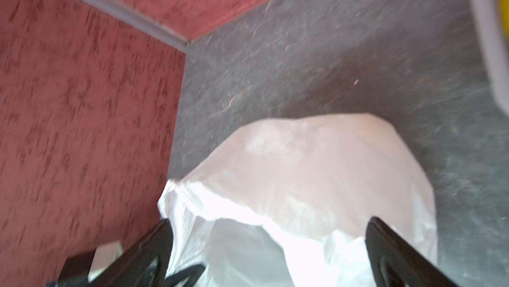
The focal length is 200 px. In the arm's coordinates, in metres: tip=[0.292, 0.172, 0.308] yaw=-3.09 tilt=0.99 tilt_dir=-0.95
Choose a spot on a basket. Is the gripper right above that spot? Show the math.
Basket: at (485, 35)
Spot straight below the gripper: (384, 198)
Gap right in the picture ≈ 0.134 m
Gap up in the picture ≈ 0.151 m
Picture right, in the arm's axes = (cos(yaw), sin(yaw)) = (cos(-3.09), sin(-3.09)) = (-0.999, -0.052)
Picture up, in the arm's axes = (-sin(yaw), cos(yaw)) = (0.052, -0.999)
Move = gap right * picture right + gap up * picture up = 0.134 * (-0.999, -0.052) + 0.151 * (0.052, -0.999) = (-0.126, -0.158) m
Goal = tip + move = (0.292, 0.172) + (-0.126, -0.158) = (0.166, 0.014) m
Distance to move = sqrt((-0.126)^2 + (-0.158)^2) = 0.202 m
Lined up (within 0.02 m)? 0.202 >= 0.02, so no
